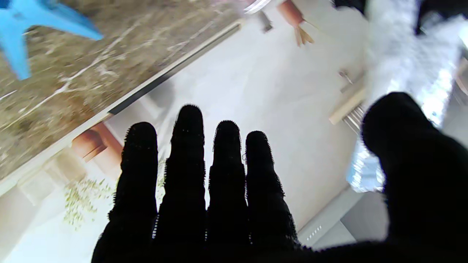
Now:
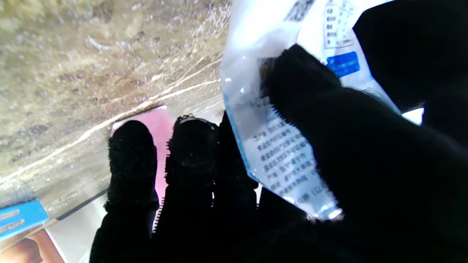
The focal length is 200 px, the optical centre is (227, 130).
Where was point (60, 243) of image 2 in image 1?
[119, 135]
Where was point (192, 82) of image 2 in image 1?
out of view
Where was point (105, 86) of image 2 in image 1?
out of view
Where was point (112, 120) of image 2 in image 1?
out of view
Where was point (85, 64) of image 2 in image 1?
out of view
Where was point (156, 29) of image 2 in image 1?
out of view
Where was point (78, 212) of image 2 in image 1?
[129, 109]
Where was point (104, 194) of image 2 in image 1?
[149, 94]
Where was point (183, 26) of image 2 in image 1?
out of view
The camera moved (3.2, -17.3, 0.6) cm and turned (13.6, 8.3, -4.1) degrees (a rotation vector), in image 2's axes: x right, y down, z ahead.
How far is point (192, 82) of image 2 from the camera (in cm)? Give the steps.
Match in image 1: out of view, so can't triangulate
Depth by eye ~ 19.1 cm
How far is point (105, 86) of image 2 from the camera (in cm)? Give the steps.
Match in image 1: out of view, so can't triangulate
Depth by eye ~ 11.9 cm
